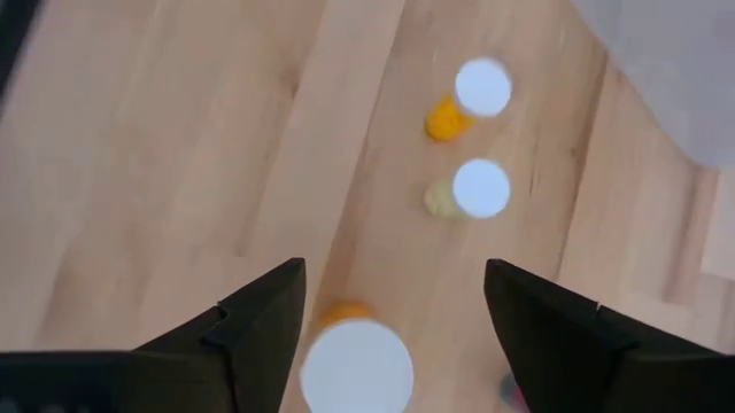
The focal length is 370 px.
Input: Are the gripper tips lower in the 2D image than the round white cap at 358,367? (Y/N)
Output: N.
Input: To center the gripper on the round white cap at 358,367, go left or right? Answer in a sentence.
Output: To line up with the round white cap at 358,367, the gripper must shift left.
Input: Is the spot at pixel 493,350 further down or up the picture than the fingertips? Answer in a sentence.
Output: The spot at pixel 493,350 is further down in the picture.
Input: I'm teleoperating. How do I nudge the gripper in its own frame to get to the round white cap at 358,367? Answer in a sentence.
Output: The TCP reaches the round white cap at 358,367 after a tool-frame translation of 13 mm to the left, 58 mm down and 23 mm forward.
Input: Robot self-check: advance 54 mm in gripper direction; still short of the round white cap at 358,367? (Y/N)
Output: N
